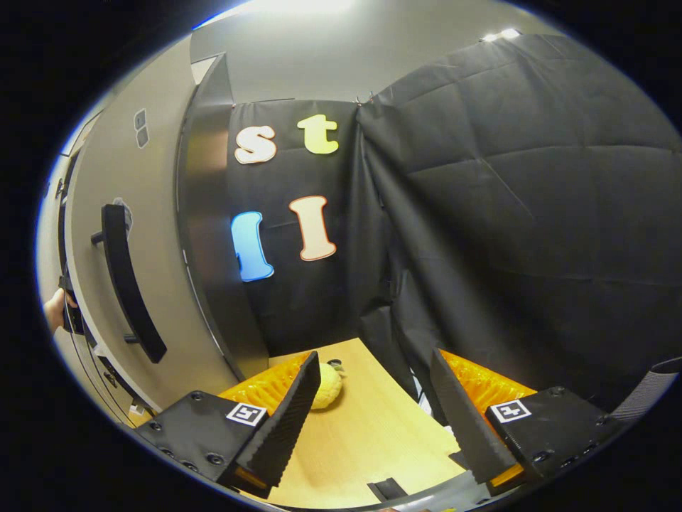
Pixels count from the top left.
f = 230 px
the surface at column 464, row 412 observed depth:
0.065 m
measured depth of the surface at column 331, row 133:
0.934 m
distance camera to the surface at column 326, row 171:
0.944 m
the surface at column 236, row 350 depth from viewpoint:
0.383 m
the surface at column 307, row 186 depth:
0.923 m
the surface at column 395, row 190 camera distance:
0.825 m
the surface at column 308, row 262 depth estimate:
0.953 m
